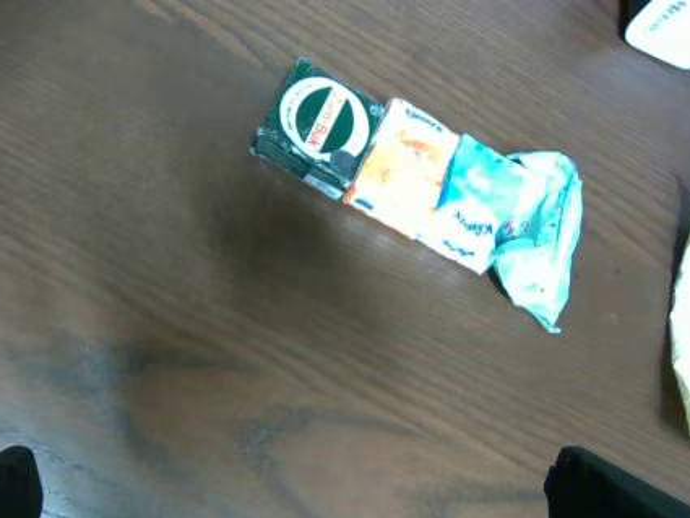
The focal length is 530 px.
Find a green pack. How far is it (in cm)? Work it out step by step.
Pixel: (312, 138)
Opposite edges: (274, 103), (365, 154)
Apparent size = sqrt((365 - 274)^2 + (154 - 103)^2) = 104 px
True size ≈ 6.0 cm
Distance from the camera = focal length * true size / apparent size = 530 * 6.0 / 104 = 30.6 cm
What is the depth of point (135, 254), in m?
0.282
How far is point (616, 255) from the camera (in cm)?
37.9
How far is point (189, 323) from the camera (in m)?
0.281
